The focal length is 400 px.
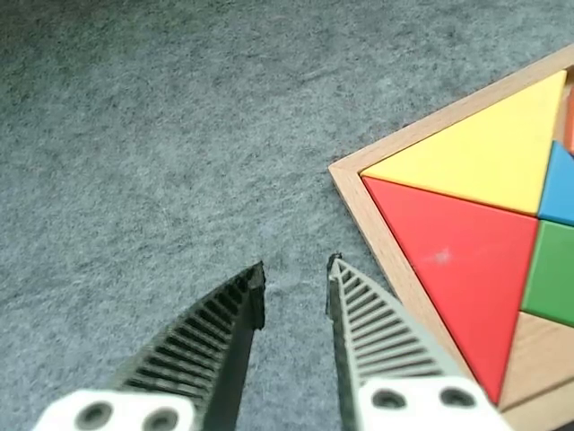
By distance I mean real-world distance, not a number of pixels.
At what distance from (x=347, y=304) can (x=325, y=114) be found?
0.402 feet

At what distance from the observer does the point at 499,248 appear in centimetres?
15.0

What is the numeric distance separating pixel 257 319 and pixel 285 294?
55 millimetres

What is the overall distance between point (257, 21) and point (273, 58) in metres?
0.032

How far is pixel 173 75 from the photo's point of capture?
24.0 cm

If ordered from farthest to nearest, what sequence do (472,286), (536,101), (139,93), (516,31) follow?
(139,93)
(516,31)
(536,101)
(472,286)

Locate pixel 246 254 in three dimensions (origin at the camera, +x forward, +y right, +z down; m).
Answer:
(0.185, -0.018, 0.018)

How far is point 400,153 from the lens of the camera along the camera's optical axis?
175 millimetres

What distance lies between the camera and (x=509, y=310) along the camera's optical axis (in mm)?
142

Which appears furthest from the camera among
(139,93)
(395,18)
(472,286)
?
(139,93)

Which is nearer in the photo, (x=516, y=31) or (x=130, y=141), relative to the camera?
(x=516, y=31)

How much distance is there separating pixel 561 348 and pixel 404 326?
7.9 centimetres

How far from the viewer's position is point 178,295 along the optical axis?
18.6 centimetres

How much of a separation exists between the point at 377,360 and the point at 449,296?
0.248 feet

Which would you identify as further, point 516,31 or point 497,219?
point 516,31

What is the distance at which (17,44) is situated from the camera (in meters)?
0.292

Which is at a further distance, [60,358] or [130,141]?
[130,141]

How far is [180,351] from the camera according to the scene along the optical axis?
0.087 metres

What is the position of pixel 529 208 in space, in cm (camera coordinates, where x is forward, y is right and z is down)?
(15.3, 9.1, -0.2)

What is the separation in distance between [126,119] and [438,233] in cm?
18.1

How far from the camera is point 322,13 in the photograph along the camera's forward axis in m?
0.230

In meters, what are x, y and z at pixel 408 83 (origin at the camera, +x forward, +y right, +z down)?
(0.198, 0.059, -0.064)

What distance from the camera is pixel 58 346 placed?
191 millimetres
